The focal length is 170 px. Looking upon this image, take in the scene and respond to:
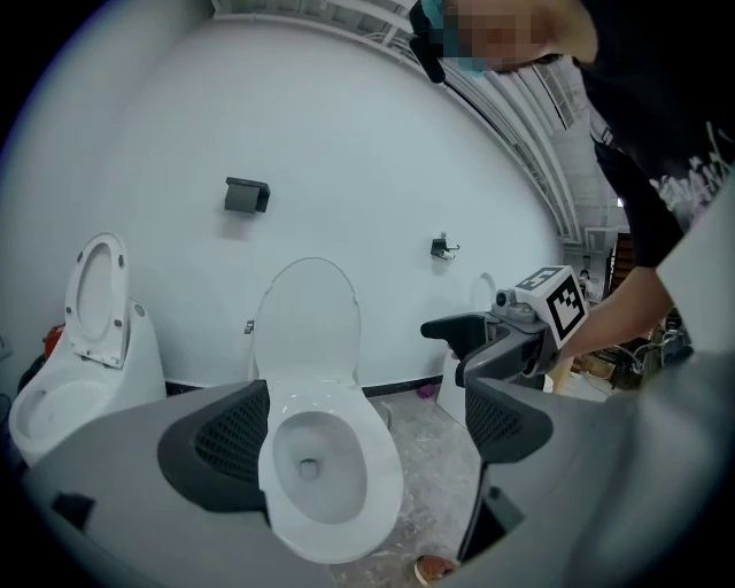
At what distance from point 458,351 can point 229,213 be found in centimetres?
95.7

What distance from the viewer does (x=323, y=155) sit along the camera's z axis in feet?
2.384

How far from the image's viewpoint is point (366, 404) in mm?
462

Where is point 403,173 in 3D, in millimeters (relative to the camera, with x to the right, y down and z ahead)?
(206, -731, 922)

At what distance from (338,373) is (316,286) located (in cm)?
31.0

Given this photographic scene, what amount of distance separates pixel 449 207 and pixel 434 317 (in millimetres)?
805

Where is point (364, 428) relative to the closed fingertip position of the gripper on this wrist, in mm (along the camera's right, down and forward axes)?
(-22, 307, 283)

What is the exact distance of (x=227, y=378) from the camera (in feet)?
2.303

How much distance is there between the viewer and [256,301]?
2.377 feet

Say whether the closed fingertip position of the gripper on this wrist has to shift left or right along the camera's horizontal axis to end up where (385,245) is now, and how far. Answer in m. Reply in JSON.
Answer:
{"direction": "right", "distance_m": 0.079}

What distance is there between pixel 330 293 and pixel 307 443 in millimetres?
535

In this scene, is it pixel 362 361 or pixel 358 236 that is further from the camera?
pixel 362 361

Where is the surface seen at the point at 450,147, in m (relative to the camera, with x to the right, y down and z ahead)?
(0.632, -1.146, 1.041)

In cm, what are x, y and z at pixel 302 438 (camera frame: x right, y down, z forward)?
(-22.7, 48.8, 46.4)

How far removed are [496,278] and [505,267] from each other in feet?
0.785

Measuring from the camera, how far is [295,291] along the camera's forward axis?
0.537 metres

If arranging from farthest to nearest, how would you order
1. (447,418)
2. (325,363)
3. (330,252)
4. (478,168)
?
(478,168) → (447,418) → (330,252) → (325,363)

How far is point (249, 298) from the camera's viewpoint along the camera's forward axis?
709 mm

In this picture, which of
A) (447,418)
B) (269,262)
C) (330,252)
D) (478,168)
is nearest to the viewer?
(269,262)

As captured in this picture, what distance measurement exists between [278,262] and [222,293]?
30.3 centimetres

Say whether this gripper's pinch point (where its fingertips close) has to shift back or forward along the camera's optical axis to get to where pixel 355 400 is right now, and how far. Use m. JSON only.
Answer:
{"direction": "forward", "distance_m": 0.363}

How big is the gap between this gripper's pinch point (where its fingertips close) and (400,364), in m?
1.132

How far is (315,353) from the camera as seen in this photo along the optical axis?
0.548 metres

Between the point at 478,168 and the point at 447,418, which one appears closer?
the point at 447,418

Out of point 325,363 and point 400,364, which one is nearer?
point 325,363

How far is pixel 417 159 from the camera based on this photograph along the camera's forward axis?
3.096 ft

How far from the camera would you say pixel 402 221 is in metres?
0.967
